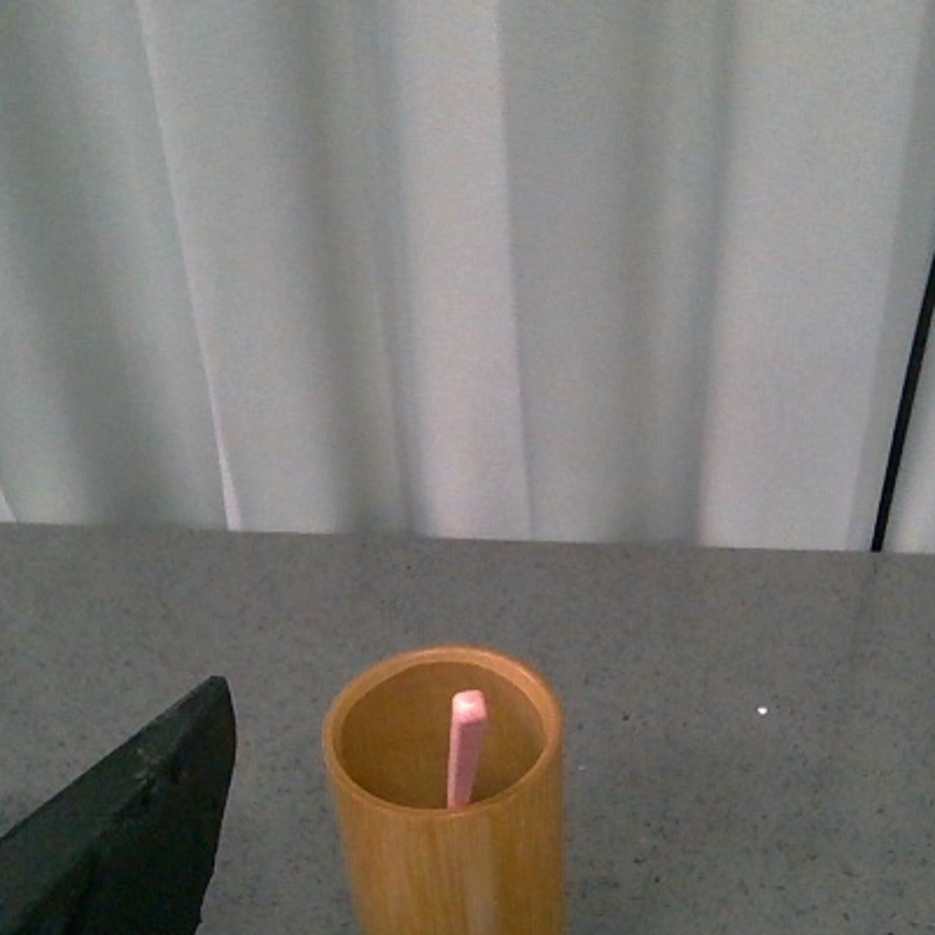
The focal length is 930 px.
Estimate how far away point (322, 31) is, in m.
0.516
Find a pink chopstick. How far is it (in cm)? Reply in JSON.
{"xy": [465, 735], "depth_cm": 22.3}
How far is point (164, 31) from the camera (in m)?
0.492
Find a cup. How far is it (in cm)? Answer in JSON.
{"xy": [460, 891], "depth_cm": 29.5}
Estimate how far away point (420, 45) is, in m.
0.493
